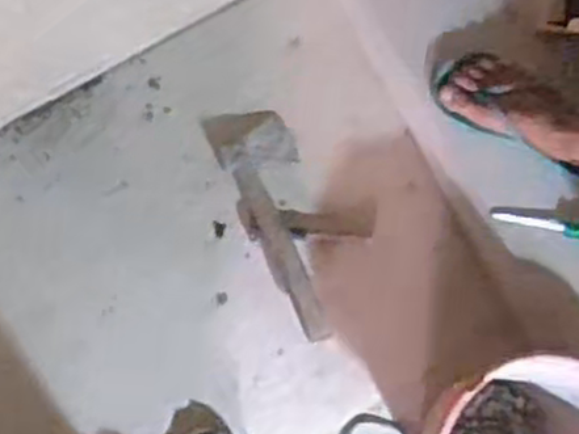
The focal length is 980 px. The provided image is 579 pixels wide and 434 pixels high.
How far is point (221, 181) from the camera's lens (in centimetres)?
137.6

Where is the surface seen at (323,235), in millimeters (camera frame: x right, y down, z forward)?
(48, 27, 1402)

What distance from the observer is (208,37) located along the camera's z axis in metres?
1.39

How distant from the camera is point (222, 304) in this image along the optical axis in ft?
4.50

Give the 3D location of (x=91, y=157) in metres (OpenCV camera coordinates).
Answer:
(-0.274, -0.081, 1.363)

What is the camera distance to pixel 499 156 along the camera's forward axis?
1.35 m

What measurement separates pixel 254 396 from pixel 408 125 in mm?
441

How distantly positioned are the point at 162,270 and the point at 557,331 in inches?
21.74

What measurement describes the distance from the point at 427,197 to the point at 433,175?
0.107 ft

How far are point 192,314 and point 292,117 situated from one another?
12.19 inches

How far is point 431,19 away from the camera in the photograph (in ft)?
4.47

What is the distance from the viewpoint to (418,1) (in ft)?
4.46

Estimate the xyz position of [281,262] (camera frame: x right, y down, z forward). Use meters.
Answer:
(-0.011, 0.065, 1.378)

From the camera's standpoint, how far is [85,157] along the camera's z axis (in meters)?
1.36

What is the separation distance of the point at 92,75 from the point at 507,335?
0.68 meters

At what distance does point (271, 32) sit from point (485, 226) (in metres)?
0.40

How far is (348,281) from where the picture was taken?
142.1cm

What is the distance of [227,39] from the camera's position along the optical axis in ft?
4.56
